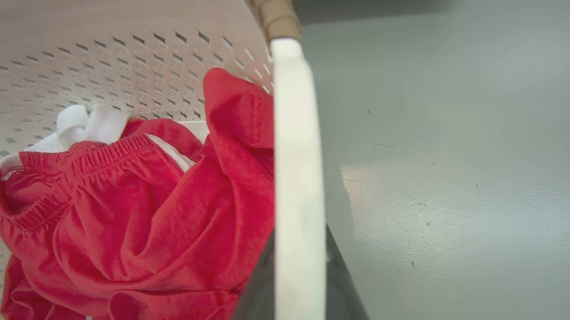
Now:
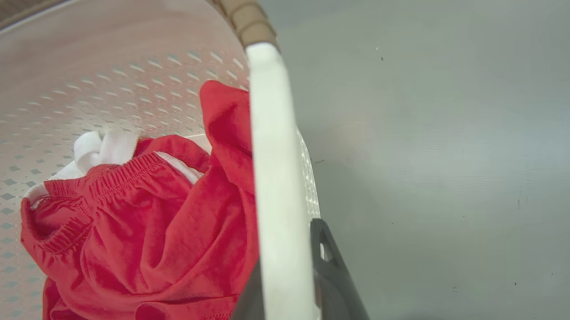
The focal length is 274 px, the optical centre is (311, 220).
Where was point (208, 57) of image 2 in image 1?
moved
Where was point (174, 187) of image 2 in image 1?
moved
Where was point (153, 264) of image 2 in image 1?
moved
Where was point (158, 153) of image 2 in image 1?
moved
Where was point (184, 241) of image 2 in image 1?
moved
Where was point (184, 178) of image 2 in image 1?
moved
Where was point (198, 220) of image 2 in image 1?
moved
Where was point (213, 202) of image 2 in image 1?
moved
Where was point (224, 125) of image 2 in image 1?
moved
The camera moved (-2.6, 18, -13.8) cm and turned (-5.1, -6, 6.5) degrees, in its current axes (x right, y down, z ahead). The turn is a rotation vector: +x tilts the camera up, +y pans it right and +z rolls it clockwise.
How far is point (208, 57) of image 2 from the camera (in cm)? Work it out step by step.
In image 1: it moved, so can't triangulate
Estimated depth ≈ 14.8 cm
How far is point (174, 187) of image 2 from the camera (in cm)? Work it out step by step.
In image 1: it moved, so can't triangulate
Estimated depth ≈ 17.1 cm
